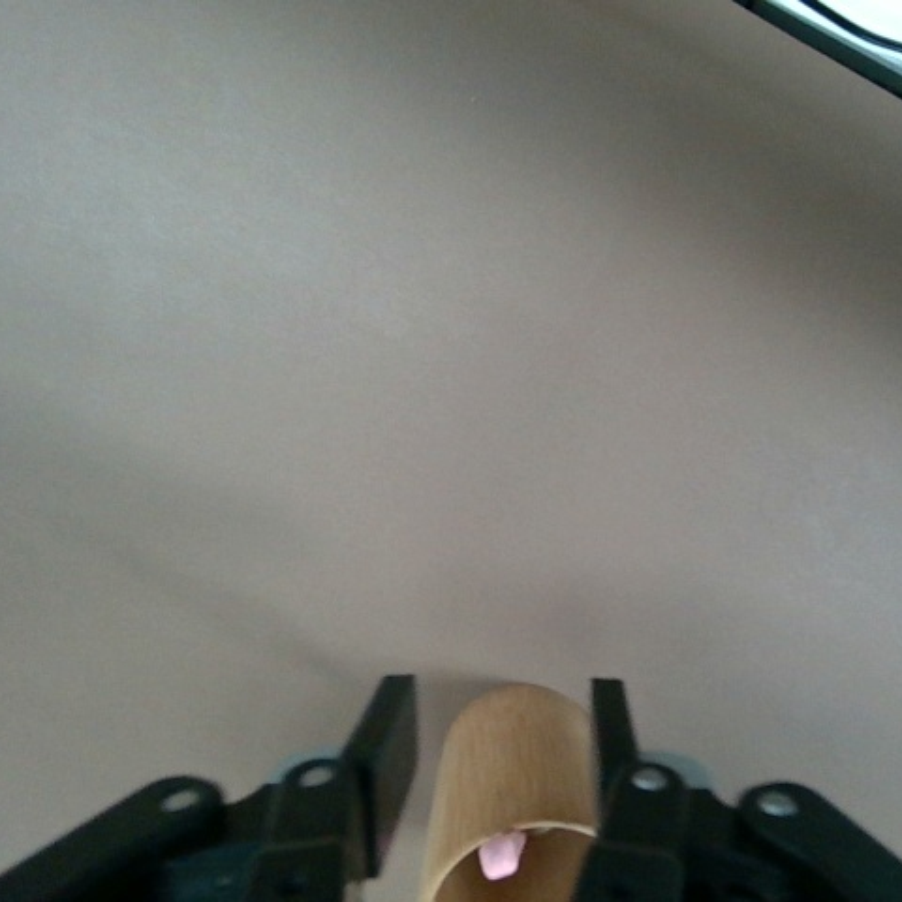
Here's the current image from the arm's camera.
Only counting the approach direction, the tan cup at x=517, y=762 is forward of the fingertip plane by 4.6 in.
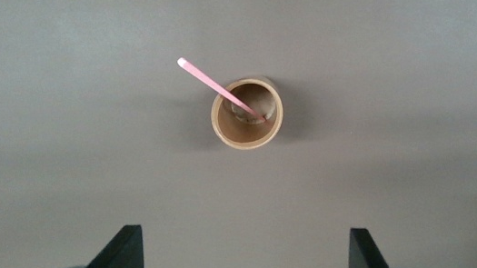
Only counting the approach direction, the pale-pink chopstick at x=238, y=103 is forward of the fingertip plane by 10.2 in.
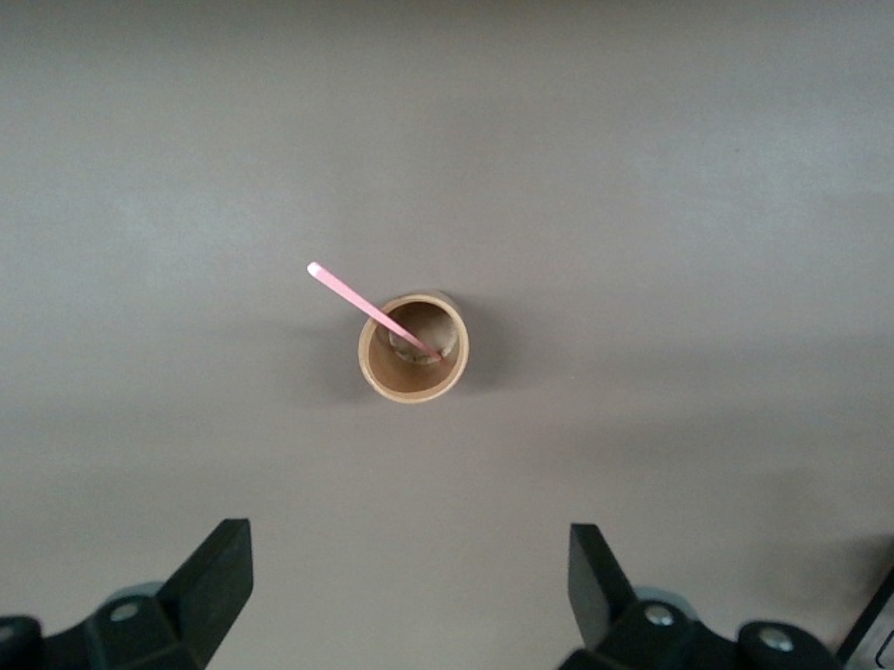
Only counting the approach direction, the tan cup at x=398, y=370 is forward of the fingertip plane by 12.0 in.
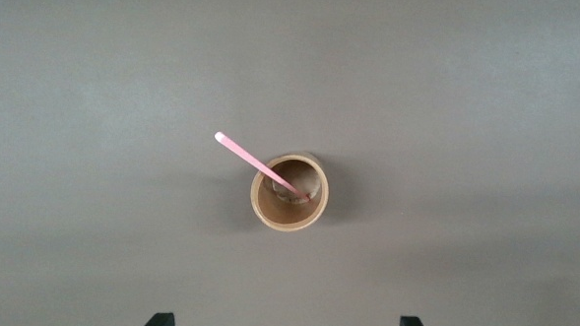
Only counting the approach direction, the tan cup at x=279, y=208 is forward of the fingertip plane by 12.0 in.
